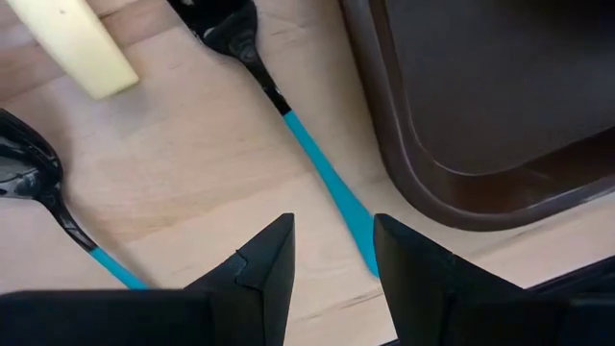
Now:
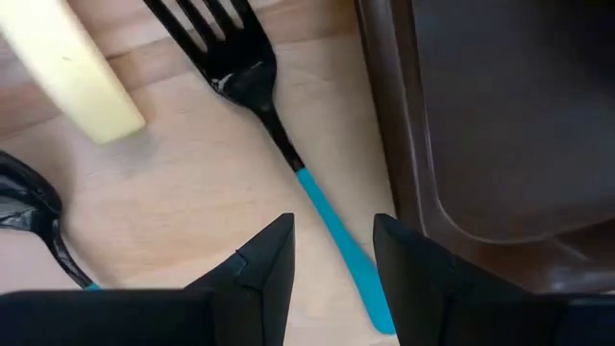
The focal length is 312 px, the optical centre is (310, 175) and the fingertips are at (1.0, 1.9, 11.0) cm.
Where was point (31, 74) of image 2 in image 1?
[31, 30]
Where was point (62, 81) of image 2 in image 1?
[60, 34]
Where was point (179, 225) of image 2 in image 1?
[178, 181]
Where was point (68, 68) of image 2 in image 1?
[65, 21]
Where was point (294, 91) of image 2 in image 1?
[275, 40]
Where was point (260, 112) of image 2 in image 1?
[247, 62]
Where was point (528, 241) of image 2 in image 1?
[504, 171]
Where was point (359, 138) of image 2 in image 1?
[339, 81]
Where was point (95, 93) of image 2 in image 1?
[91, 46]
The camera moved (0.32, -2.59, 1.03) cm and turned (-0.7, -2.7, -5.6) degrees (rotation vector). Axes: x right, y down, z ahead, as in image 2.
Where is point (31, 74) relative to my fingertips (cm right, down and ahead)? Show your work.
Match in image 1: (31, 30)
Lens distortion: small
With the camera's turn undone = (31, 30) rotated by (0.7, 2.7, 5.6) degrees = (70, 6)
Shift in y = 6 - 74 = -68 px
Pixels from centre = 6 - 175 = -169 px
Depth = (focal length * move down - pixels from centre * move ahead) / shift = (312 * (-2.59) - (-169) * 1.03) / (-68) = (-808.08 - (-174.07)) / (-68) = -634.01 / (-68) = 9.3 cm
Right of the camera = (x - centre x) * depth / focal length = (31 - 310) * 9.3 / 312 = -8.3 cm
Down from the camera = (y - centre y) * depth / focal length = (74 - 175) * 9.3 / 312 = -3.0 cm
From the fingertips = (right, down, depth) - fingertips = (-8.3, -3.0, 9.3) - (1.0, 1.9, 11.0) = (-9.3, -4.9, -1.7) cm
If I closed now, would that point be between the fingertips? no
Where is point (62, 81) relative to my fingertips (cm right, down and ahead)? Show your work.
Match in image 1: (60, 34)
Lens distortion: small
With the camera's turn undone = (60, 34) rotated by (0.7, 2.7, 5.6) degrees = (96, 12)
Shift in y = 12 - 81 = -69 px
Pixels from centre = 12 - 175 = -163 px
Depth = (focal length * move down - pixels from centre * move ahead) / shift = (312 * (-2.59) - (-163) * 1.03) / (-69) = (-808.08 - (-167.89)) / (-69) = -640.19 / (-69) = 9.3 cm
Right of the camera = (x - centre x) * depth / focal length = (62 - 310) * 9.3 / 312 = -7.4 cm
Down from the camera = (y - centre y) * depth / focal length = (81 - 175) * 9.3 / 312 = -2.8 cm
From the fingertips = (right, down, depth) - fingertips = (-7.4, -2.8, 9.3) - (1.0, 1.9, 11.0) = (-8.4, -4.7, -1.7) cm
If I closed now, would that point be between the fingertips? no
